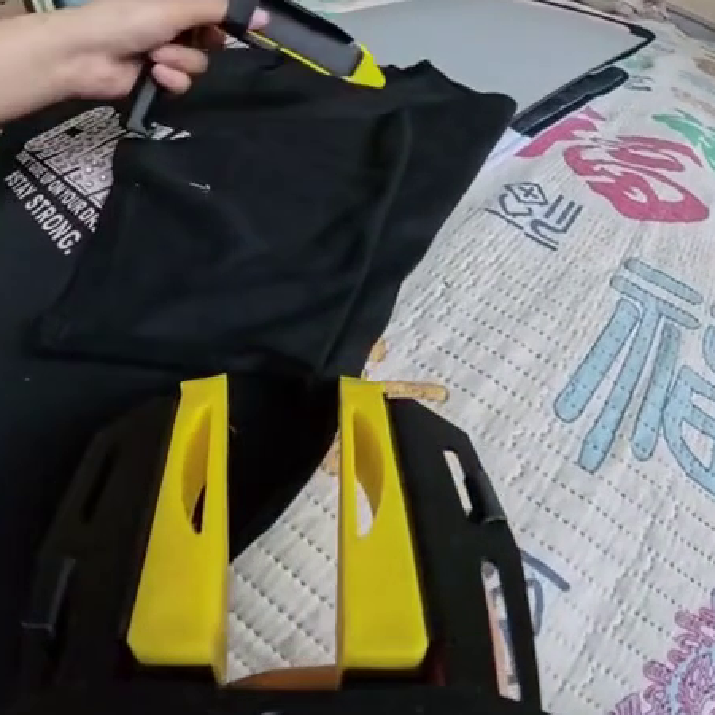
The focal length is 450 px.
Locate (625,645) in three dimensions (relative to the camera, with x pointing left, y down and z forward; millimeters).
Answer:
(-219, 214, 275)

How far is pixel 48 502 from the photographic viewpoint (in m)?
0.308

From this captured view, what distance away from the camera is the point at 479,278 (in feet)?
1.618

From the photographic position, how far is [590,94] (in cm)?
87.3

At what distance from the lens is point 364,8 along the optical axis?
1.409 meters

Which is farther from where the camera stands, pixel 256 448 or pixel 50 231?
pixel 50 231

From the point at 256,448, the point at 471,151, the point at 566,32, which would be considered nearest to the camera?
the point at 256,448

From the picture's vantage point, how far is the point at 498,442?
0.376 metres

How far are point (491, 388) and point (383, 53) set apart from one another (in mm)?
939

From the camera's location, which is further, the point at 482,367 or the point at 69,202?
the point at 69,202

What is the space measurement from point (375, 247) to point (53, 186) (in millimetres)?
557

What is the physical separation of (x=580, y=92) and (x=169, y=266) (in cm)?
95.5

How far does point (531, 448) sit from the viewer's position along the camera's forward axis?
1.228ft

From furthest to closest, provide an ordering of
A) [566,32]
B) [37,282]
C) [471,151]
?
[566,32], [471,151], [37,282]

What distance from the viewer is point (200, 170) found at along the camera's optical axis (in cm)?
57.7

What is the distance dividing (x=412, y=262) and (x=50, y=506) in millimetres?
428

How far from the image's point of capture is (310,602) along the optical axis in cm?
29.5

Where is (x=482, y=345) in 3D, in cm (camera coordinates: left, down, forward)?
(-12.3, -1.3, 43.6)

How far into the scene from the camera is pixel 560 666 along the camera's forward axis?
0.266 meters

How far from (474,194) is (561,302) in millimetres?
205

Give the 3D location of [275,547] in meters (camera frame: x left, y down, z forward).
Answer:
(0.060, 0.145, 0.320)

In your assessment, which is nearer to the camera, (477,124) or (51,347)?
(51,347)

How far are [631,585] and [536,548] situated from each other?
0.308 ft
